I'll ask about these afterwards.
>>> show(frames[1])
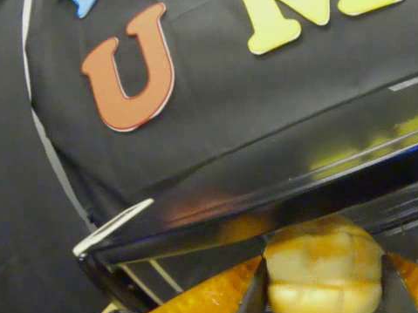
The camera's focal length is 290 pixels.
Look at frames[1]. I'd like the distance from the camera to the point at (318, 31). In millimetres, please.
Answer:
In camera coordinates, the point at (318, 31) has a depth of 454 mm.
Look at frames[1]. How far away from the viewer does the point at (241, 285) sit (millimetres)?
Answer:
The point at (241, 285) sits 118 mm from the camera.
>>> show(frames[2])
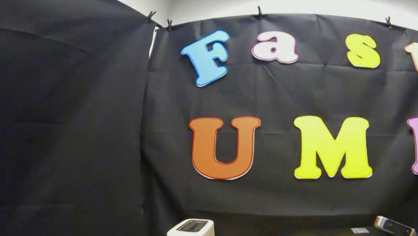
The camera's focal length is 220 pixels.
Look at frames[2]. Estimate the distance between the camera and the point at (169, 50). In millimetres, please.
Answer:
By my estimate, the point at (169, 50) is 1167 mm from the camera.
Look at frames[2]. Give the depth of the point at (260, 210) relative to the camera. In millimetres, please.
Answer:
The z-distance from the camera to the point at (260, 210) is 727 mm.
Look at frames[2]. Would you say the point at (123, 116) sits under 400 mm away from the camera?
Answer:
No
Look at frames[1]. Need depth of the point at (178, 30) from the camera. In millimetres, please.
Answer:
The camera sees the point at (178, 30) at a depth of 589 mm.
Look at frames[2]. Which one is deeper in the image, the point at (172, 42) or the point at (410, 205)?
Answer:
In terms of distance to the camera, between the point at (410, 205) and the point at (172, 42) the larger belongs to the point at (172, 42).
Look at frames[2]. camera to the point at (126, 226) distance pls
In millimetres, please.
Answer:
In camera coordinates, the point at (126, 226) has a depth of 765 mm.
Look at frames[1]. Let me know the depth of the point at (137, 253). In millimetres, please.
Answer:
The estimated depth of the point at (137, 253) from the camera is 149 mm.
